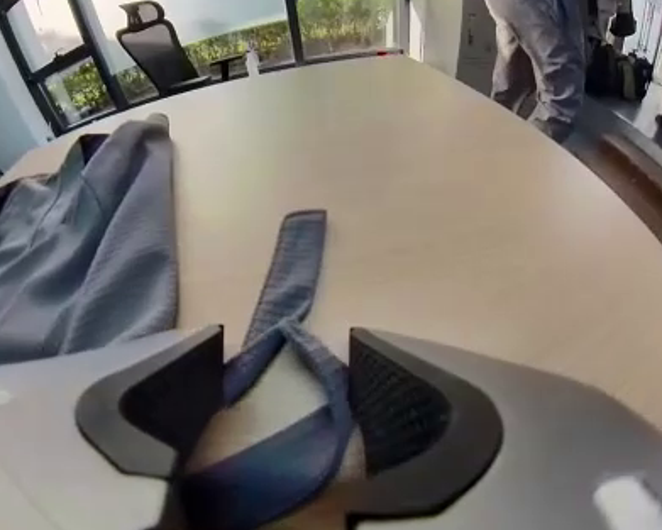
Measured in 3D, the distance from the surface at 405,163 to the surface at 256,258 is 13.9 centimetres.
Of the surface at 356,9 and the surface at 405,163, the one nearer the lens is the surface at 405,163.
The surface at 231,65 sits 151.2 centimetres from the camera.
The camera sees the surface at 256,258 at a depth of 14.8 centimetres.
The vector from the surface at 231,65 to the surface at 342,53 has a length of 94.2 centimetres.
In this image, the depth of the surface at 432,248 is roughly 14.8 centimetres.
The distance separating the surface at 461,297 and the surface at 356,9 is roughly 229.4 centimetres.
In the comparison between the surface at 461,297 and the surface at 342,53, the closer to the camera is the surface at 461,297.
